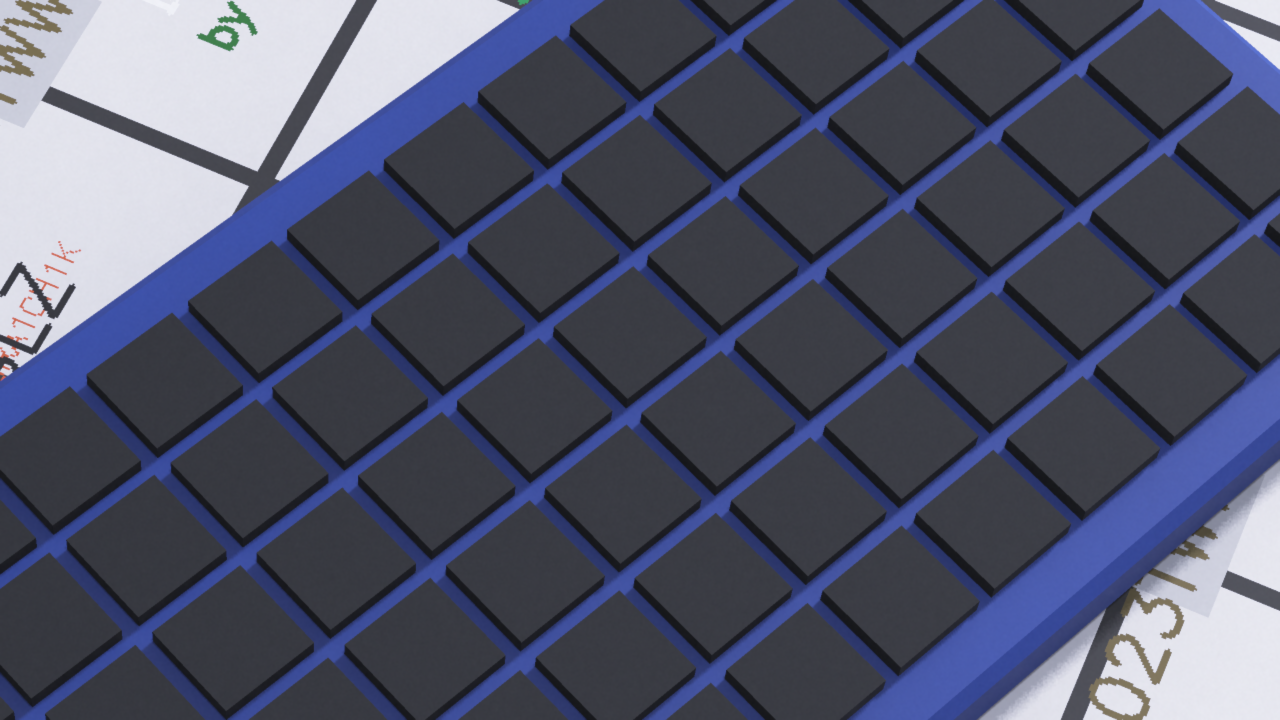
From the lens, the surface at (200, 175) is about 0.61m away.
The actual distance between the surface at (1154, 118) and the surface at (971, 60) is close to 0.03m.
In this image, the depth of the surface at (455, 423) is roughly 0.57m.
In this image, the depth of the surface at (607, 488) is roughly 0.56m.
